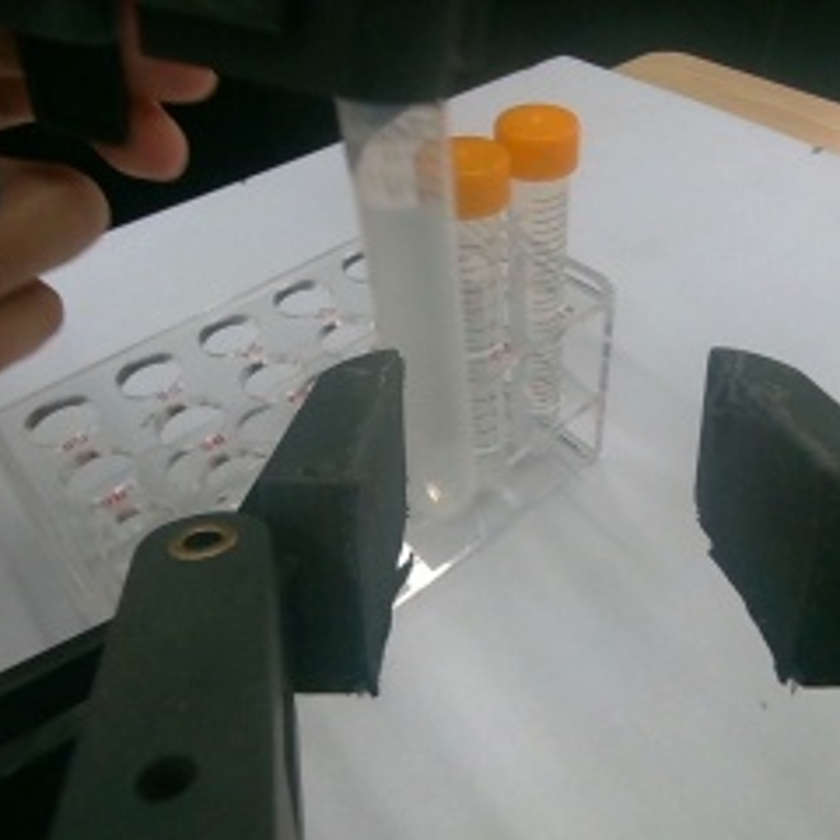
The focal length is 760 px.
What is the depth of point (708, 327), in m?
0.311
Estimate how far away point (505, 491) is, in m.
0.251
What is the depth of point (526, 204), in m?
0.191
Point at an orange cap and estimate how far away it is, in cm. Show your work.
Pixel: (540, 131)
Edges: (502, 143), (579, 143)
Size in pixels = 579 - 502 = 77 px
Actual size ≈ 1.8 cm
Distance from the camera = focal length × actual size / size in pixels = 760 × 1.8 / 77 = 17.8 cm
